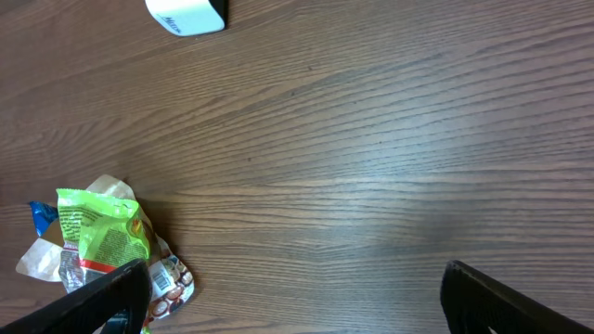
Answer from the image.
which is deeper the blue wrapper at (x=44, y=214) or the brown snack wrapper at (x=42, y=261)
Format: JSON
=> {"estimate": "blue wrapper"}
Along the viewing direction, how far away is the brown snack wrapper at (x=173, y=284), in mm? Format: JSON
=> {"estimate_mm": 380}
